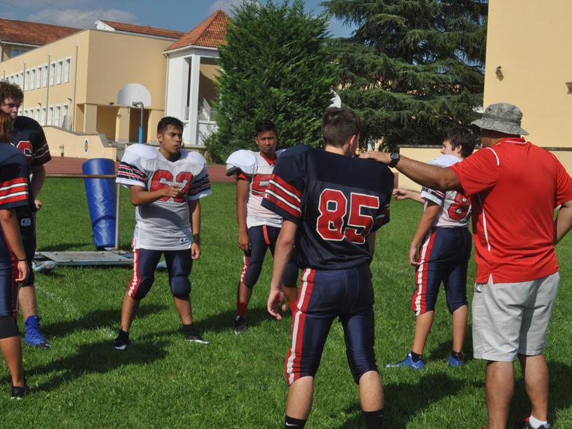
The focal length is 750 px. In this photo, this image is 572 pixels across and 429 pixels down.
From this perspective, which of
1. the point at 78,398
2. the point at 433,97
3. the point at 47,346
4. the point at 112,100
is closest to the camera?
the point at 78,398

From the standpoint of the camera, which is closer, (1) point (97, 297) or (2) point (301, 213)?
(2) point (301, 213)

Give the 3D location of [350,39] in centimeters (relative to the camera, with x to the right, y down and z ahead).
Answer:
(346, -931, 4005)

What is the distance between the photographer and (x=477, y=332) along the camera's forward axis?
181 inches

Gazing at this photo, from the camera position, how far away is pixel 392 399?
5518 millimetres

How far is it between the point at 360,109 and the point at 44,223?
80.7 ft

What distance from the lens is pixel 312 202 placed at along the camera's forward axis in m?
4.16

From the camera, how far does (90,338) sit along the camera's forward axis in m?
6.99

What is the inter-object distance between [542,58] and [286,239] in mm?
25946

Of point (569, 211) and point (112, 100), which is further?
point (112, 100)

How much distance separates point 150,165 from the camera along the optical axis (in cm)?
653

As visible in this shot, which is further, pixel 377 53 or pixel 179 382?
pixel 377 53

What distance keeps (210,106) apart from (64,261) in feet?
126

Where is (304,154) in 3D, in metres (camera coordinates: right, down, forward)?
(0.10, -0.33, 4.15)

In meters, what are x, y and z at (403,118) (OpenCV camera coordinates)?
(5.89, -4.84, 37.78)

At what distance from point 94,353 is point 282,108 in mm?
24985

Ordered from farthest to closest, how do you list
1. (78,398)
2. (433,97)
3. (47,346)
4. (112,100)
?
(112,100) → (433,97) → (47,346) → (78,398)

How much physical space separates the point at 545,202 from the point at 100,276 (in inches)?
272

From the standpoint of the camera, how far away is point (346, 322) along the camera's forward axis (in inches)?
171

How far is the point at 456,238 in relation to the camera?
6269mm

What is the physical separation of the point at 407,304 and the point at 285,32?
2390 cm

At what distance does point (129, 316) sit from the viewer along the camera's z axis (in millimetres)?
6655

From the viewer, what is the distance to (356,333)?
14.1 feet
